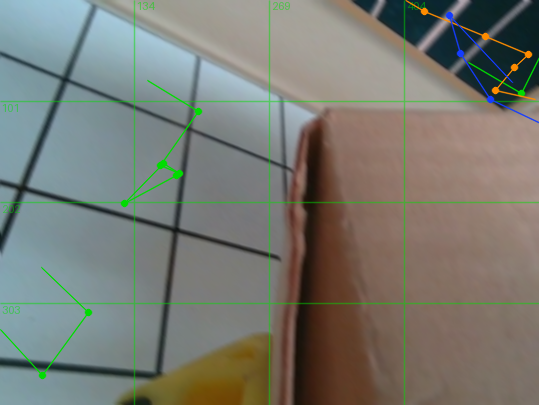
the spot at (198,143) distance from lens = 34.2 cm
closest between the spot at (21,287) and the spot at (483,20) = the spot at (21,287)
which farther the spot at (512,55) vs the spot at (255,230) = the spot at (512,55)
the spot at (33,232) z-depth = 23.4 cm
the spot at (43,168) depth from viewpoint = 25.7 cm
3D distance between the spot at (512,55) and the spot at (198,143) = 36.7 cm
